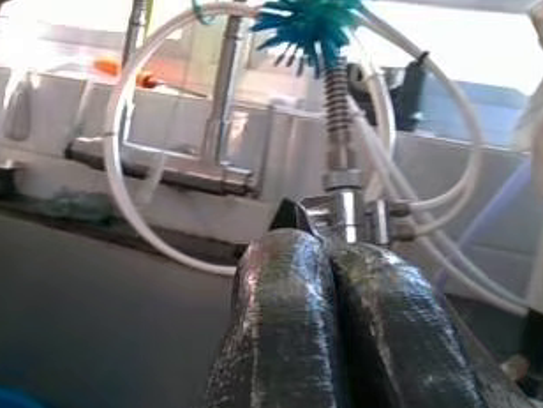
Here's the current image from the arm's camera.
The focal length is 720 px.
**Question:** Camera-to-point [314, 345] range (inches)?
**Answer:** 2.7 inches

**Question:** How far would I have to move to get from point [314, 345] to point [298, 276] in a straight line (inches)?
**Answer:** 0.5 inches

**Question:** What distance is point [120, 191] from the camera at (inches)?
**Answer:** 23.6 inches

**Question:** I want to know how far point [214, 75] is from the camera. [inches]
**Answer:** 26.1 inches

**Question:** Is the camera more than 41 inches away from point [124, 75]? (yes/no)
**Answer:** No

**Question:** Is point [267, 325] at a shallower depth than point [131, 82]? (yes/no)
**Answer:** Yes

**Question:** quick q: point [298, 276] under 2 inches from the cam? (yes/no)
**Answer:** No

